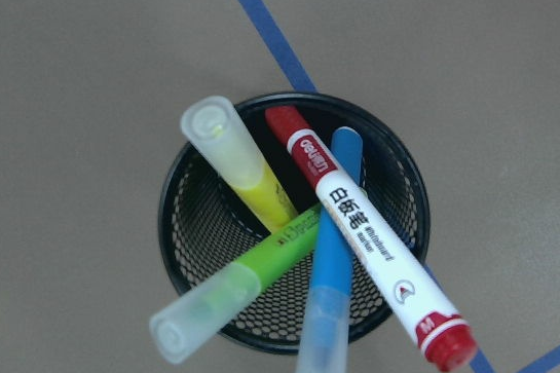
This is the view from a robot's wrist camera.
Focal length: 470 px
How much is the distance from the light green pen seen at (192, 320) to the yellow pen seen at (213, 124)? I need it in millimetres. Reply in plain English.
The vector from the light green pen seen at (192, 320) to the yellow pen seen at (213, 124) has a length of 57 millimetres.

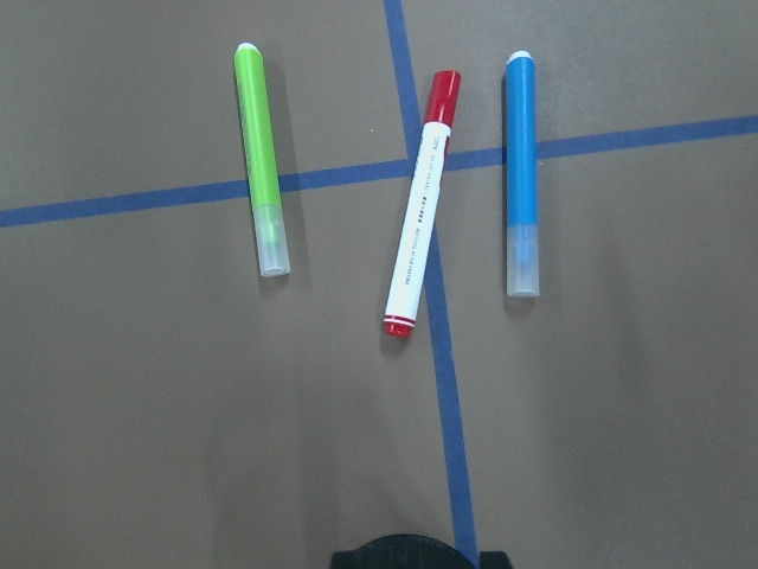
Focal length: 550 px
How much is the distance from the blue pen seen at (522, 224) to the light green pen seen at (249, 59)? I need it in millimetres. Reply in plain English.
The vector from the blue pen seen at (522, 224) to the light green pen seen at (249, 59) has a length of 173 millimetres.

